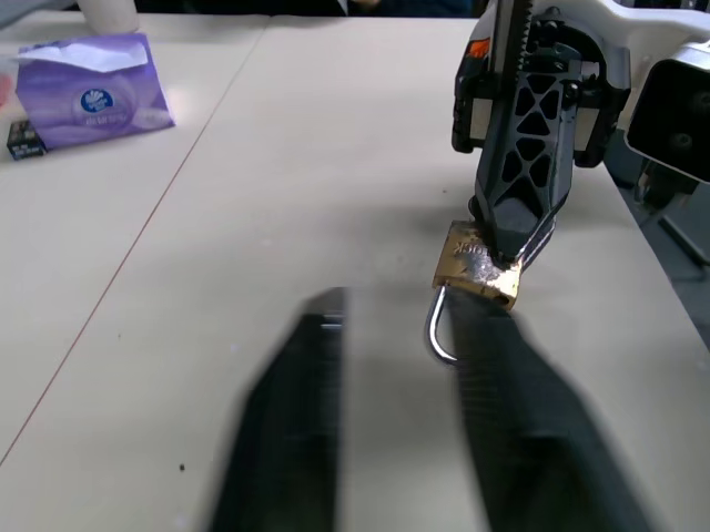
Prompt: From this vantage point, how far off is pixel (680, 338)? Give it in centimetres.
Response: 25.9 cm

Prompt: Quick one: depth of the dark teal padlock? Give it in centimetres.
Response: I don't see the dark teal padlock anywhere in the frame.

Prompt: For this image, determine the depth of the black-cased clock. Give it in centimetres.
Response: I can't answer that: there isn't a black-cased clock in the photo.

Prompt: Next, the distance between the brass padlock at (476, 264) and pixel (647, 296). Give it in centimetres.
Response: 22.4 cm

Prompt: At what distance from the camera does pixel (22, 413) appear? Give it in centimetres.
Response: 22.5 cm

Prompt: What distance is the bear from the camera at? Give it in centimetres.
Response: I can't answer that: there isn't a bear in the photo.

